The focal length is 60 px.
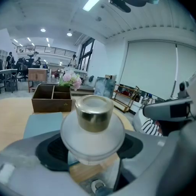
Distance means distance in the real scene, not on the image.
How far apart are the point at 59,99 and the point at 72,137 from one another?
0.211m

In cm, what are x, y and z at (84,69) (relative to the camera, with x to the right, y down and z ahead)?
(-106.0, -224.2, 422.3)

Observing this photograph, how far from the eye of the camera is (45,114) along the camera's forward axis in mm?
178

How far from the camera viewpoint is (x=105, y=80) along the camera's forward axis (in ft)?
5.584

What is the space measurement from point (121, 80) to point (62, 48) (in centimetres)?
689.9

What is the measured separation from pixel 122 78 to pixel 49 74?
19.209ft

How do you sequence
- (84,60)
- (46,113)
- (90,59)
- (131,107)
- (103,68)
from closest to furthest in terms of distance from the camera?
(46,113)
(131,107)
(103,68)
(90,59)
(84,60)

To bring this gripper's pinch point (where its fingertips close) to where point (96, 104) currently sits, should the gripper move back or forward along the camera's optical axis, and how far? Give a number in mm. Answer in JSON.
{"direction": "back", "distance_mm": 39}

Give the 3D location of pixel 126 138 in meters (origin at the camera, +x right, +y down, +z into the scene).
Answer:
(0.048, 0.064, 0.078)

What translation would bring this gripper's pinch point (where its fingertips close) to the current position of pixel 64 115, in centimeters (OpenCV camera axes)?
(-14.3, 2.6, 11.9)

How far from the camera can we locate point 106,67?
2.263 meters

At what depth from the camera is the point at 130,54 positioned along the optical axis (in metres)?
1.625

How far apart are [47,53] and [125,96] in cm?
772.1

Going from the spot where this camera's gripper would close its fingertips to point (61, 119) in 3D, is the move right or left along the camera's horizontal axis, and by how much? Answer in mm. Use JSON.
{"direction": "left", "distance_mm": 136}

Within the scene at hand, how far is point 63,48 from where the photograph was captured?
14.255ft

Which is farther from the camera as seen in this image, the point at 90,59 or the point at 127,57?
the point at 90,59

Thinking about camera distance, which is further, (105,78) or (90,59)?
(90,59)

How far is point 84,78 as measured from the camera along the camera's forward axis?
311.3 cm

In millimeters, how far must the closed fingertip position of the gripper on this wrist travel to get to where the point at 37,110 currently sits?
257

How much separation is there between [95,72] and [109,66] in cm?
87.5

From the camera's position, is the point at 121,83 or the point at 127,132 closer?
the point at 127,132

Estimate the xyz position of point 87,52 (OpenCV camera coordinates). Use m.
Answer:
(-0.719, -3.551, 3.796)

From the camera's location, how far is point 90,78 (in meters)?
2.657

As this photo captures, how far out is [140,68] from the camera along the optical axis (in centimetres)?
147.8

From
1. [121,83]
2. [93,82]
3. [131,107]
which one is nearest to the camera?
[131,107]

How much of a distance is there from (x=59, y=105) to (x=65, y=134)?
0.672ft

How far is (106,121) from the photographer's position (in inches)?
2.69
